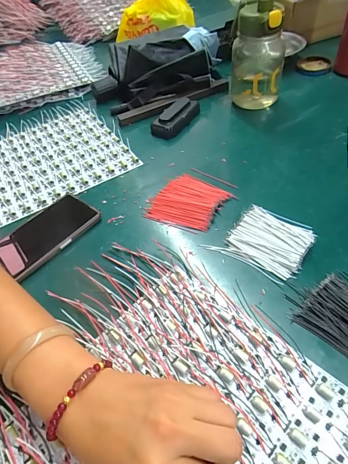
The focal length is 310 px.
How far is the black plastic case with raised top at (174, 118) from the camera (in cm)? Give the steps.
Edge pixels: (155, 137), (196, 100)
Physical span ≈ 10.1 cm
Span in pixels = √((196 - 155)² + (137 - 100)²) = 55 px
Distance from the camera = focal length · physical span / span in pixels = 310 · 10.1 / 55 = 56.9 cm
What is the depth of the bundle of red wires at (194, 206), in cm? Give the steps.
Edge pixels: (144, 214), (233, 196)
Physical span ≈ 12.7 cm
Span in pixels = √((233 - 144)² + (214 - 196)²) = 91 px
Distance from the camera = focal length · physical span / span in pixels = 310 · 12.7 / 91 = 43.3 cm
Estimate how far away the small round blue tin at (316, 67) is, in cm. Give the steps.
Edge pixels: (295, 66), (332, 66)
Physical span ≈ 7.5 cm
Span in pixels = 332 - 295 = 37 px
Distance from the camera = focal length · physical span / span in pixels = 310 · 7.5 / 37 = 62.8 cm
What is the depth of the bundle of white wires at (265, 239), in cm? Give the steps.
Edge pixels: (201, 245), (282, 284)
Physical span ≈ 10.8 cm
Span in pixels = √((282 - 201)² + (284 - 245)²) = 90 px
Distance from the camera = focal length · physical span / span in pixels = 310 · 10.8 / 90 = 37.2 cm
